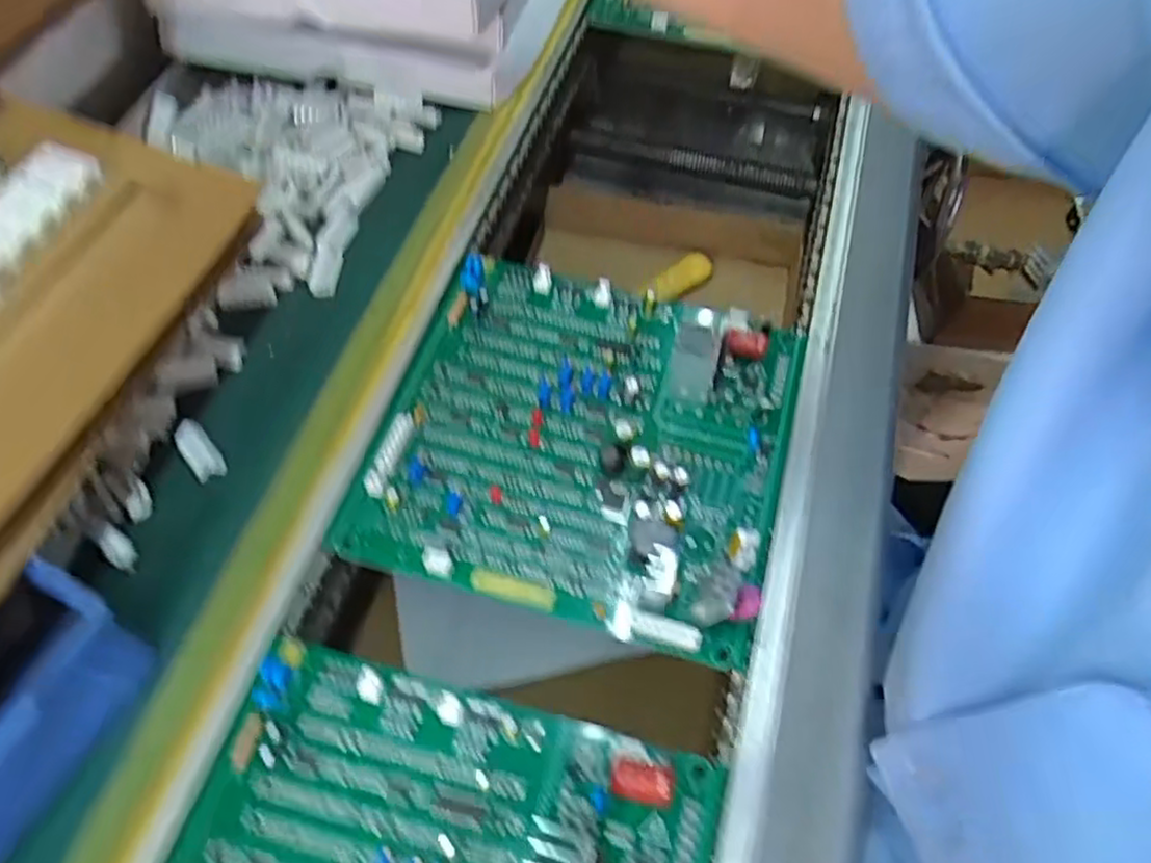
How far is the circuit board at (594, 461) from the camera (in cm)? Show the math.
Endpoints: (346, 496), (762, 598)
Real span ≈ 20.1 cm
Span in pixels = sqrt((762 - 346)^2 + (598 - 496)^2) = 428 px
Focal length ≈ 740 px
Depth = focal length * real span / span in pixels = 740 * 20.1 / 428 = 34.8 cm
